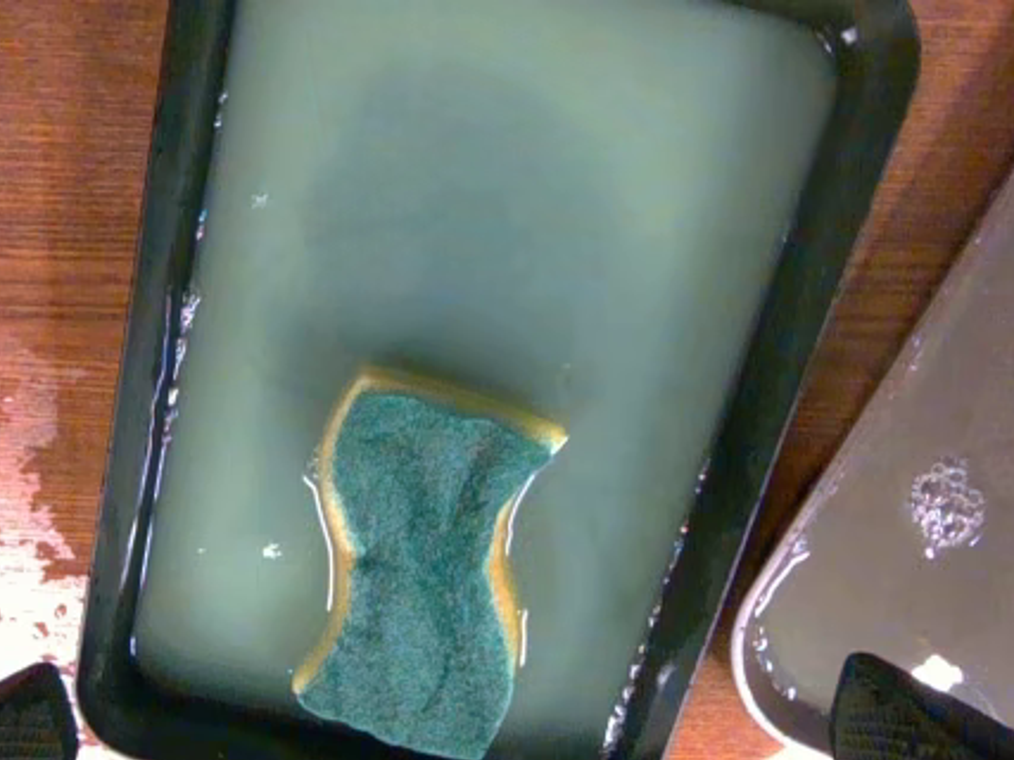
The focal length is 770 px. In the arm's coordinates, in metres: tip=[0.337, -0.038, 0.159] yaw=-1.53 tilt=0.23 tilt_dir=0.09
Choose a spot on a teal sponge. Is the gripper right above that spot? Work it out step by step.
Teal sponge: pixel (433, 452)
Going straight down, the gripper lands at: (461, 435)
Gap right in the image: about -0.008 m
Gap up in the image: about -0.006 m
Image right, in the arm's axes = (cos(yaw), sin(yaw)) = (cos(-1.53), sin(-1.53)) = (0.041, -0.999)
Image up, in the arm's axes = (-sin(yaw), cos(yaw)) = (0.999, 0.041)
Move = gap right * image right + gap up * image up = -0.008 * (0.041, -0.999) + (-0.006) * (0.999, 0.041) = (-0.006, 0.008) m
Goal = tip + move = (0.337, -0.038) + (-0.006, 0.008) = (0.331, -0.030) m
Distance to move = sqrt((-0.006)^2 + 0.008^2) = 0.010 m
Lined up (within 0.02 m)? 0.010 < 0.02, so yes
